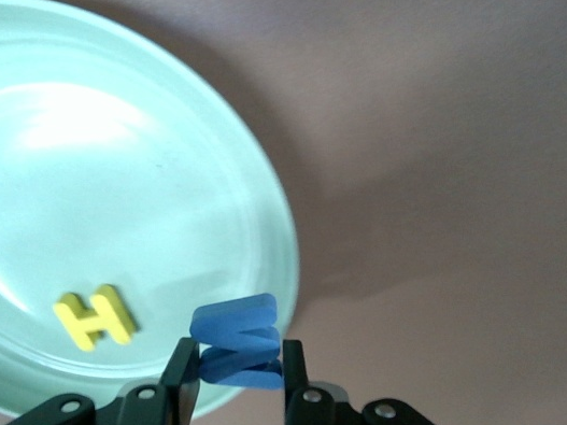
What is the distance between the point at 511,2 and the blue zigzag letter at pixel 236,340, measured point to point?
154 mm

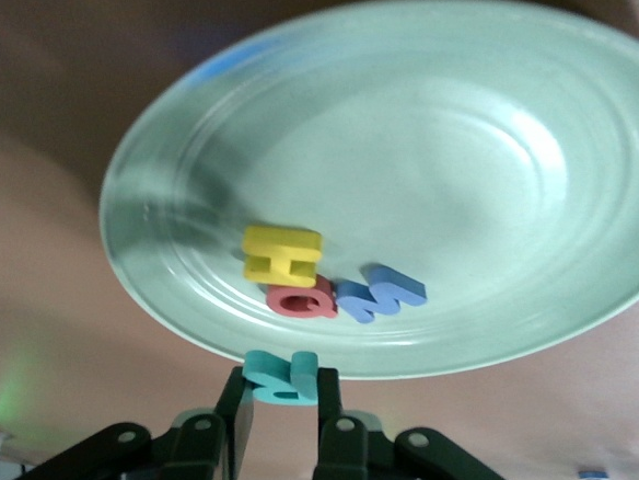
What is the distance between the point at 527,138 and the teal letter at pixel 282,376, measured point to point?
109 mm

